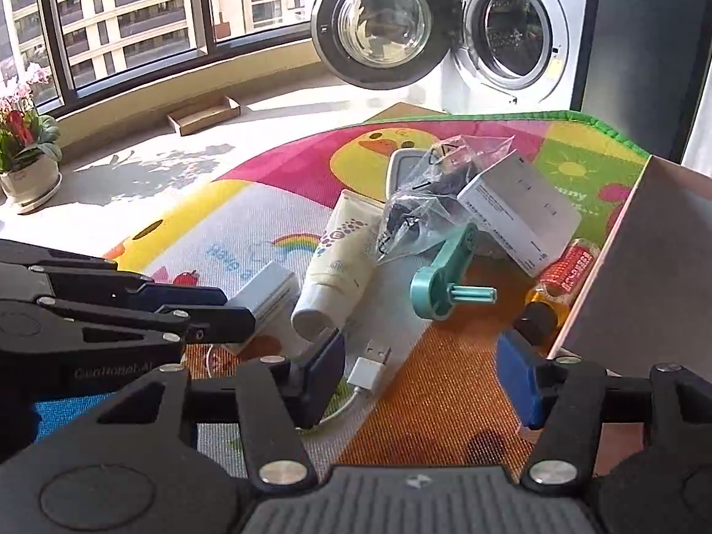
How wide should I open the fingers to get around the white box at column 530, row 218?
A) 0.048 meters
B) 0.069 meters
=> B
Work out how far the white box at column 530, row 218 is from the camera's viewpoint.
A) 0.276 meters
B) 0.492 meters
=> A
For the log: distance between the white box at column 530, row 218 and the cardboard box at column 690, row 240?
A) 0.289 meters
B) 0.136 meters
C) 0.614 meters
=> B
